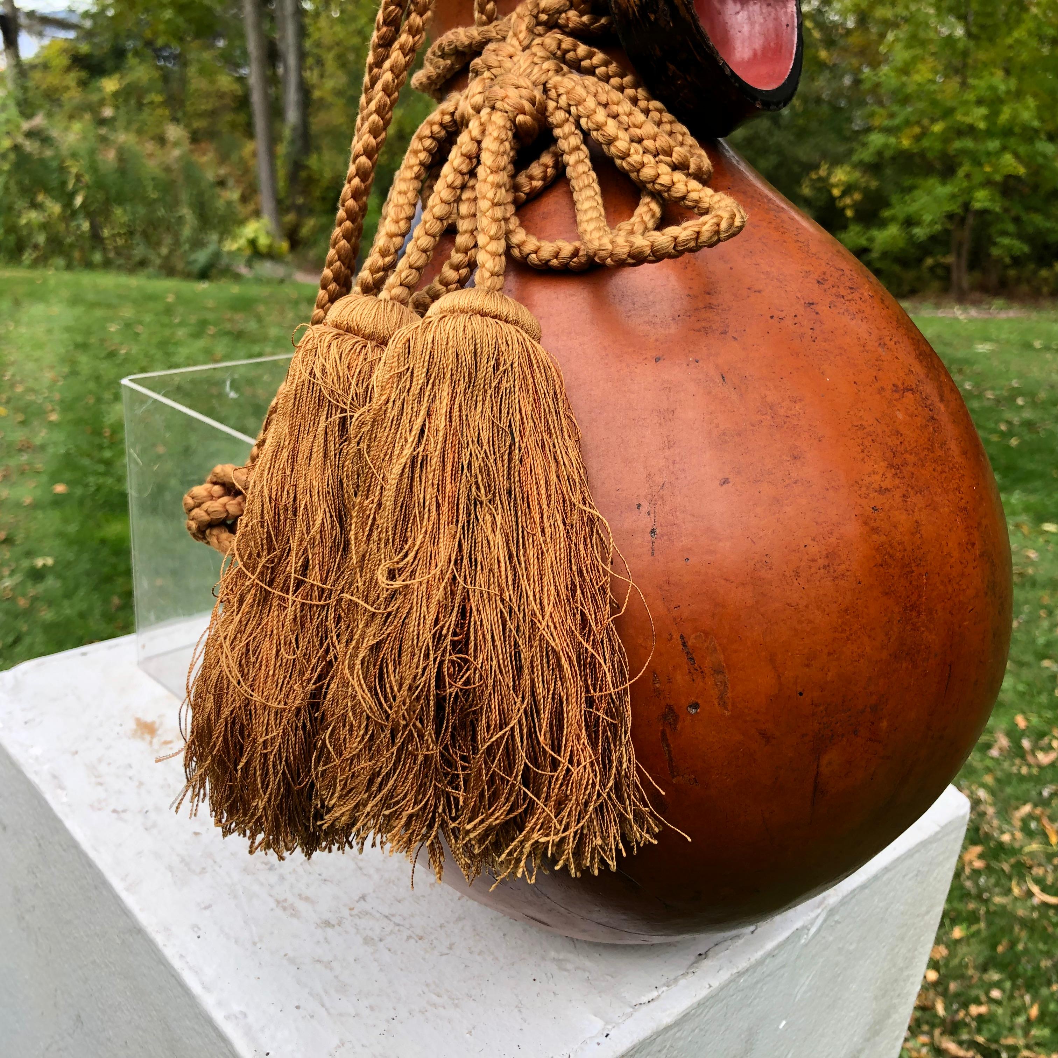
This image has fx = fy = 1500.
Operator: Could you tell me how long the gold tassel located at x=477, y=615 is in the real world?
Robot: Roughly 6.6 inches.
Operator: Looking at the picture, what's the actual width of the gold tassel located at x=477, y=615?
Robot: Roughly 3.2 inches.
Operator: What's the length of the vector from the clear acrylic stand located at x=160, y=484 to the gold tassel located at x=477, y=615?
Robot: Roughly 7.6 inches.
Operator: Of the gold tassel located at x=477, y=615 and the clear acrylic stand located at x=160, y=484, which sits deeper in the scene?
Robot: The clear acrylic stand.
